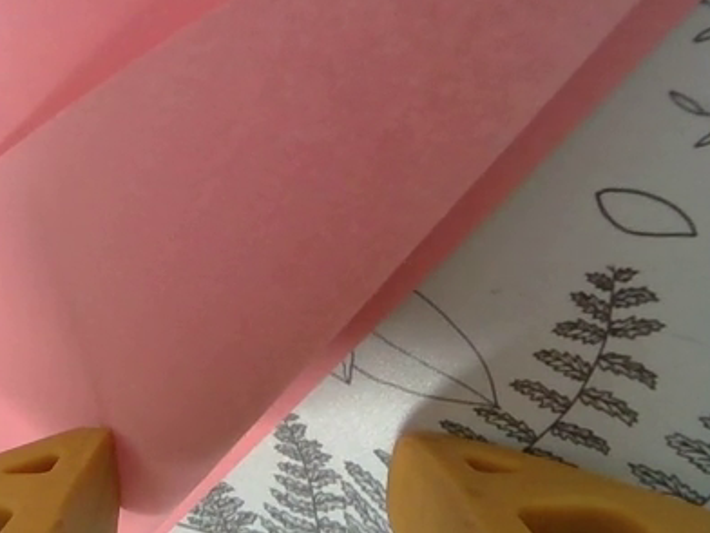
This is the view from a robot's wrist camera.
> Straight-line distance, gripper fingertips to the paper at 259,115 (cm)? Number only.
4.7
